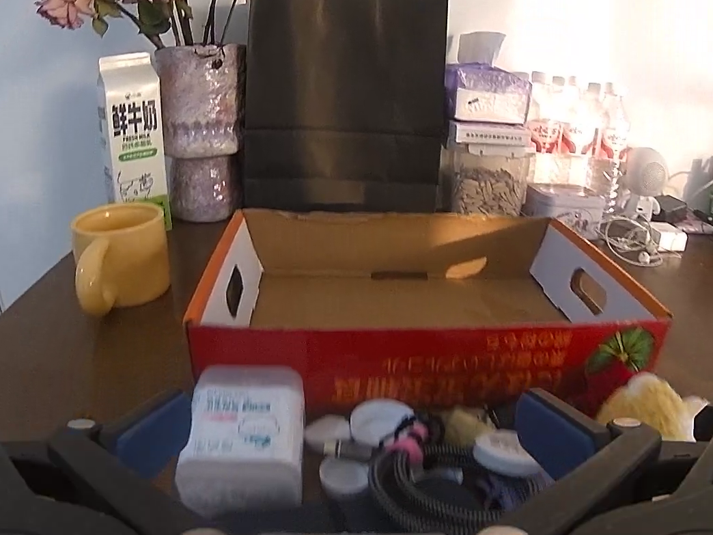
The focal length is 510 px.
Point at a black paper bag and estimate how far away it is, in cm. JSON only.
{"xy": [345, 99], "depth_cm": 61.6}
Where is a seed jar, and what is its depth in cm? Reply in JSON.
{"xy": [485, 171], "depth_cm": 64.1}
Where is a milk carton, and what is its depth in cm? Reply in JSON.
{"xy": [133, 130], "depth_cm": 56.4}
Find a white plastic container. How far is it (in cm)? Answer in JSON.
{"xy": [242, 437], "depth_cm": 24.1}
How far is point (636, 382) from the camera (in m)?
0.240
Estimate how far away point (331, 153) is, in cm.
63.9
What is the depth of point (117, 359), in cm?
36.8
